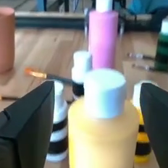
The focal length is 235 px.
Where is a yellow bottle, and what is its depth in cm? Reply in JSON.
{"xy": [103, 123], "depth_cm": 14.8}
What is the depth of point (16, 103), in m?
0.08
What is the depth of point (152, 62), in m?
0.53
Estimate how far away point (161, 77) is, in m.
0.47
